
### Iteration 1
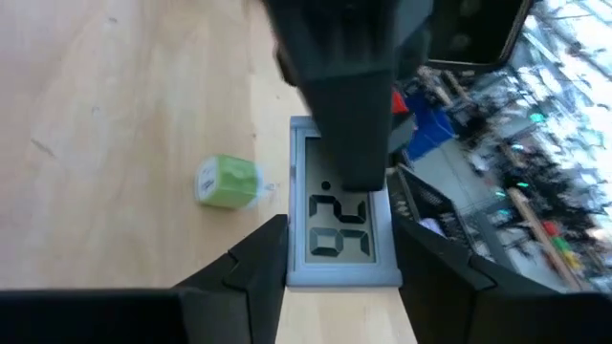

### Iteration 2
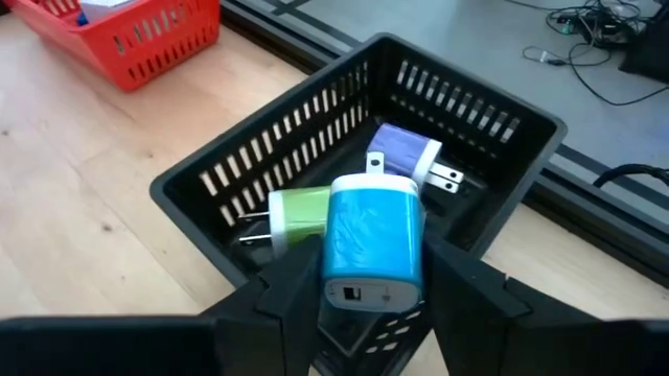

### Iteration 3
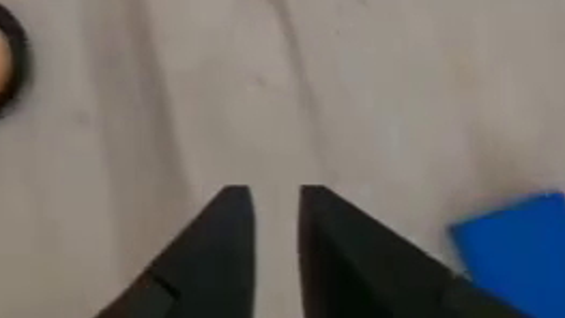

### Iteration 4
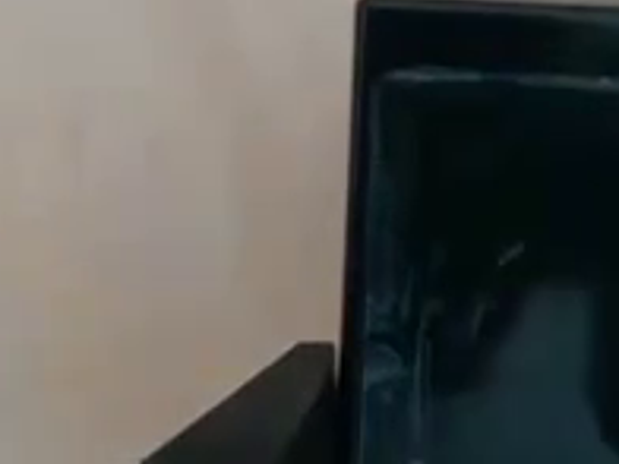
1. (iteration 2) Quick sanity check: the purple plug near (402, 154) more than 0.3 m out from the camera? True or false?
False
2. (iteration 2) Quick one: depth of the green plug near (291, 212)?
Approx. 0.148 m
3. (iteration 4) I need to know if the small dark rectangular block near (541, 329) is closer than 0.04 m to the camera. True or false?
False
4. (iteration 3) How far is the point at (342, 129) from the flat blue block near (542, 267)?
Approx. 0.071 m
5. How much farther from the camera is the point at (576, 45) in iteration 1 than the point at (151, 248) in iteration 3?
3.590 m
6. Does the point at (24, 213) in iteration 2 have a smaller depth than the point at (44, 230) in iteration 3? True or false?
True
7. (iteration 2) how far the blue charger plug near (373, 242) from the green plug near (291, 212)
Approx. 0.067 m
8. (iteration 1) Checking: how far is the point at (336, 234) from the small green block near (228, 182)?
Approx. 0.107 m
